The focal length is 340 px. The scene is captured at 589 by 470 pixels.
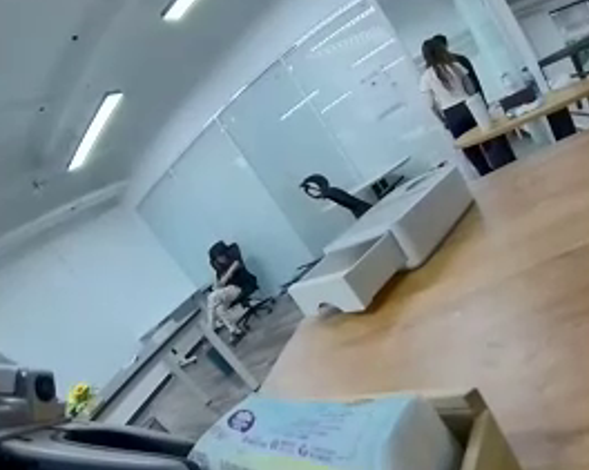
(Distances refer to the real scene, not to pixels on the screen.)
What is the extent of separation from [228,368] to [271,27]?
3.598 metres

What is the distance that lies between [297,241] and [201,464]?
413.7 centimetres

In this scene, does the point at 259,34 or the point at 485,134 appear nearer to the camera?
the point at 485,134

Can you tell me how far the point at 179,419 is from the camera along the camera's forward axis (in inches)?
119.25

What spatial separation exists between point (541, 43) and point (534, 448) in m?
6.366

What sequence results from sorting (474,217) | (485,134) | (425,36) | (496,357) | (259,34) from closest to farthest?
(496,357) < (474,217) < (485,134) < (425,36) < (259,34)

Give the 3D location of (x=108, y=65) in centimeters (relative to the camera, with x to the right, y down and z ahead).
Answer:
(-208.9, -191.6, 364.8)

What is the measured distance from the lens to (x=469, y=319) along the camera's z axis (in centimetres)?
29.0

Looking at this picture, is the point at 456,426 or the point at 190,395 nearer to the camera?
the point at 456,426

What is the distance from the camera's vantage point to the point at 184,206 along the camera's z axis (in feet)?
15.625

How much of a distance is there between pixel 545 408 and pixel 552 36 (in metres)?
6.458

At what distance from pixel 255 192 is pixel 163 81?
1.760m

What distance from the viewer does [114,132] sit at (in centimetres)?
455.1

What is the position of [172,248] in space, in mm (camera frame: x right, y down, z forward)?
(-1807, 158, 5100)

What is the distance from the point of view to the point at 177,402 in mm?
3601

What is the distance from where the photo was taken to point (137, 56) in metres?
3.735

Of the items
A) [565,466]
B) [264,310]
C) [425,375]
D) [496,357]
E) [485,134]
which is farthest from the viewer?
[264,310]

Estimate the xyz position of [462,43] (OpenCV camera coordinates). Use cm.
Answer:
(163.5, -212.2, 318.0)

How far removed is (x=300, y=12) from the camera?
3414 mm

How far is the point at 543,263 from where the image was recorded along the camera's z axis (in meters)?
0.288

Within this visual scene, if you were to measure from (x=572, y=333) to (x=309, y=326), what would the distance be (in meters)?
0.434

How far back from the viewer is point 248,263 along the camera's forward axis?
467.1 centimetres

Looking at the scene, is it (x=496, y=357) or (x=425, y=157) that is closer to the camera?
(x=496, y=357)
